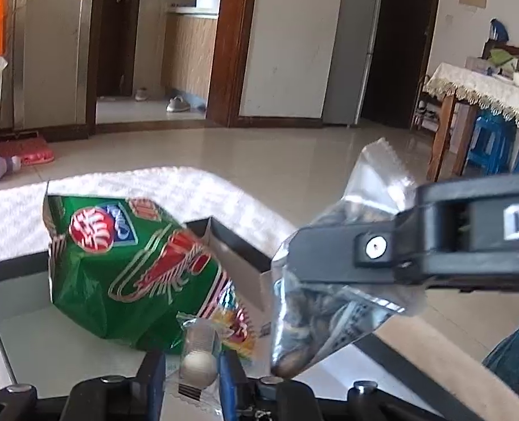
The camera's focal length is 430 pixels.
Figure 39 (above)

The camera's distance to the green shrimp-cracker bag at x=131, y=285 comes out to 0.2 m.
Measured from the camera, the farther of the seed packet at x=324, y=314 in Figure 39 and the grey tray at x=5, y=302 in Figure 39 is the grey tray.
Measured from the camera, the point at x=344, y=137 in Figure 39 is 3.3 m away.
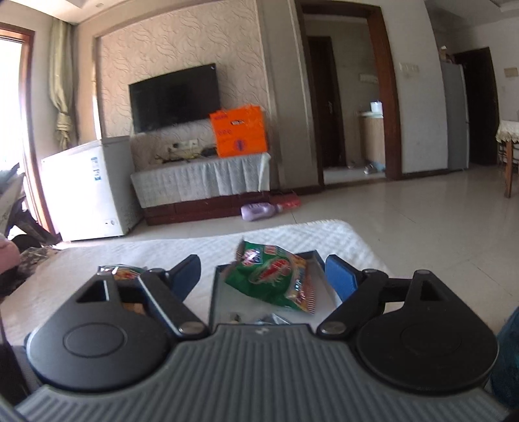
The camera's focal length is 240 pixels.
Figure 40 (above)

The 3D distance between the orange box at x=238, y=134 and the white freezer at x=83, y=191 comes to 1.5 m.
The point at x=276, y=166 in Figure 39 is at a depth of 2.2 m.
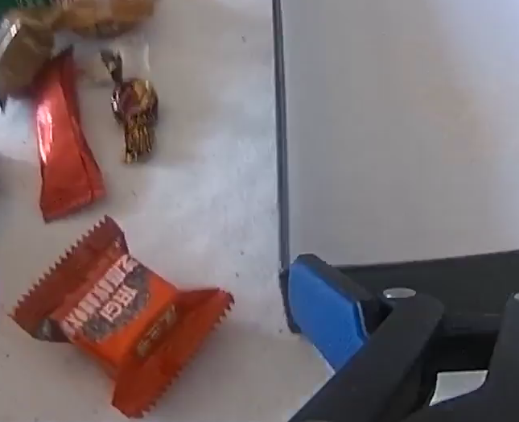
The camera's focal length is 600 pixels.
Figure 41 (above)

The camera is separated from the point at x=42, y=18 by 0.3 m.
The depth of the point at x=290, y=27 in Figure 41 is 0.3 m.
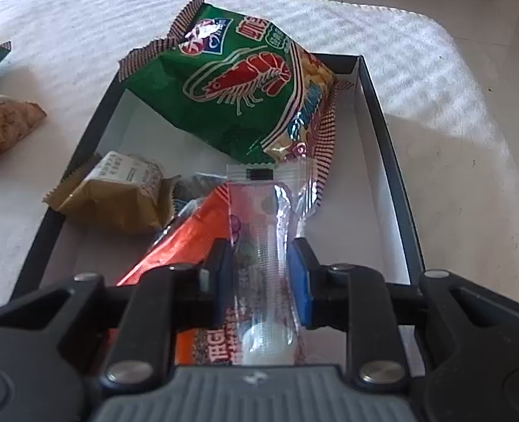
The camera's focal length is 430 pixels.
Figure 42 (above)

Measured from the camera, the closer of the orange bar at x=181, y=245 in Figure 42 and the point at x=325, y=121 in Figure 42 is the orange bar at x=181, y=245 in Figure 42.
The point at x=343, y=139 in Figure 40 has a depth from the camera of 3.6 m.
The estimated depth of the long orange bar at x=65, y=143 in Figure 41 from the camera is 0.3 m.
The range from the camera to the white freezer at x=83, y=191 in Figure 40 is 1.8 m.
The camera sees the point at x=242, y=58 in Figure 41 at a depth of 0.3 m.
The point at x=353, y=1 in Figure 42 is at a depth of 1.7 m.
